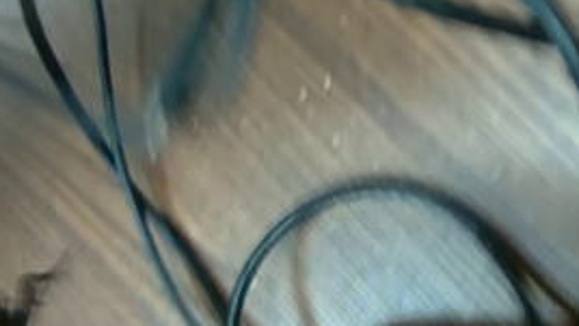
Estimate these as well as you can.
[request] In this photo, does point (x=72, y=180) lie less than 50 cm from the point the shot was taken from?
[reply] yep
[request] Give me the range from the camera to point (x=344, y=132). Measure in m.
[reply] It's about 0.239 m away.
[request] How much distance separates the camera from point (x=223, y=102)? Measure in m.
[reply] Around 0.267 m.
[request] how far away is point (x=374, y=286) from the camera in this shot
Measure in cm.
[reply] The depth is 23.8 cm.
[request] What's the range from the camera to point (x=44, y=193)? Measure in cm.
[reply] Roughly 33.1 cm.
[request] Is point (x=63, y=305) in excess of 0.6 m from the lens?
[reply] nope
